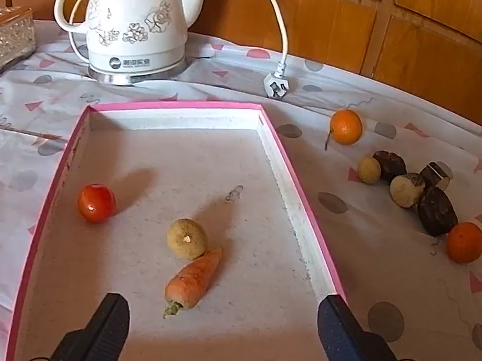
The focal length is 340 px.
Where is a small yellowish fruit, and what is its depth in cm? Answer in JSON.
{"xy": [187, 238], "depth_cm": 21.7}
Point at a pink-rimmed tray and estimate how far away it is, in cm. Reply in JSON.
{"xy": [328, 265], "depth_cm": 20.5}
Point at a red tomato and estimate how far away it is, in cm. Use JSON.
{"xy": [96, 203], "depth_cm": 23.3}
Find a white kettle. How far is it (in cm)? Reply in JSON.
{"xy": [136, 16], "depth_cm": 37.6}
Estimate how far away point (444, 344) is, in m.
0.20
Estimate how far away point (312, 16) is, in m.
0.46
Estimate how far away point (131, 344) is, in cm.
18.2
